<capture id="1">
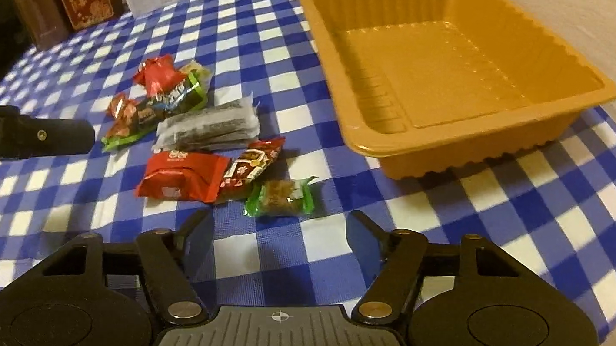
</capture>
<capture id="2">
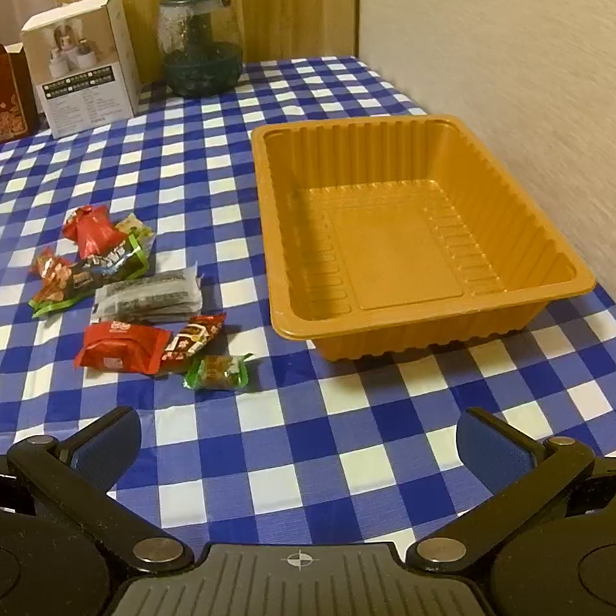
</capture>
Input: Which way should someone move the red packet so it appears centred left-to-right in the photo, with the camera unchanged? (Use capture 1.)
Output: right
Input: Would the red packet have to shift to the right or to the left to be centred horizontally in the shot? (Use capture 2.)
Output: right
